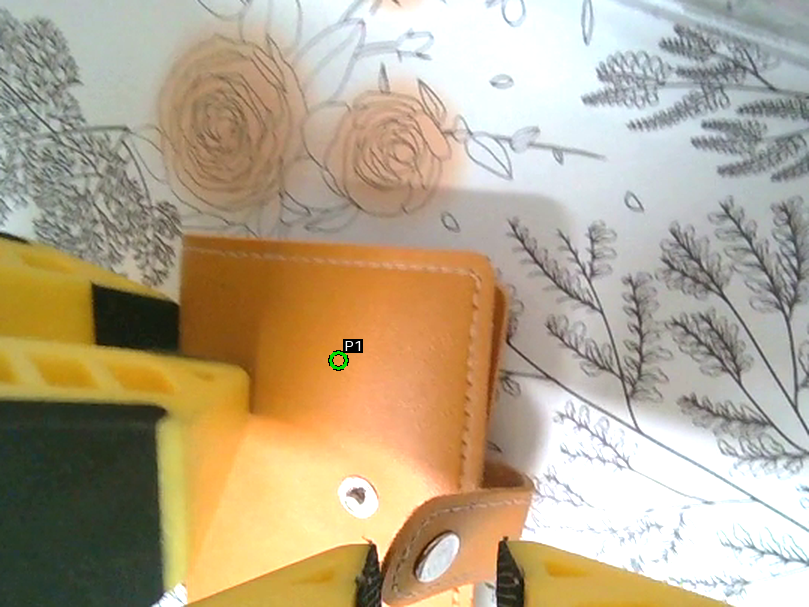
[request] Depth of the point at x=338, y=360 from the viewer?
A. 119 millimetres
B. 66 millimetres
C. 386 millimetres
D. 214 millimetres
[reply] A. 119 millimetres
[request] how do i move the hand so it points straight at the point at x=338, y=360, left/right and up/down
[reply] left by 20 millimetres / up by 19 millimetres
